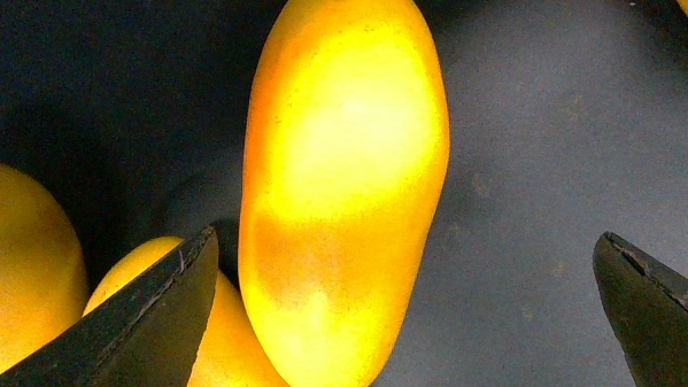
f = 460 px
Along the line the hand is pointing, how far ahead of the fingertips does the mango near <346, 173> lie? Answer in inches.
0.7
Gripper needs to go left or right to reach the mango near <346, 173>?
left
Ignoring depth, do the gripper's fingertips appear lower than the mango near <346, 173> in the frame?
yes
